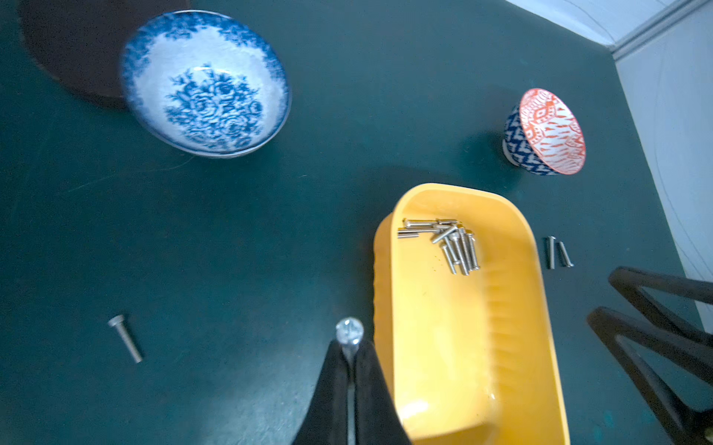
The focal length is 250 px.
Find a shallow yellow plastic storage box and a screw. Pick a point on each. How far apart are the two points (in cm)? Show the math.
Shallow yellow plastic storage box: at (464, 332), depth ≈ 26.7 cm
Screw: at (117, 322), depth ≈ 17.8 cm
Offset across the image ≈ 29.1 cm
Depth offset = 26.7 - 17.8 = 8.9 cm
Total distance = √(offset across the image² + depth offset²) = √(29.1² + 8.9²) = 30.4 cm
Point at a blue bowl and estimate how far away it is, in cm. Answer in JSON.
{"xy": [204, 81], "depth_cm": 22.4}
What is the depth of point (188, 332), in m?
0.192
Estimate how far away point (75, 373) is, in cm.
16.7
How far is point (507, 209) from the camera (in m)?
0.249
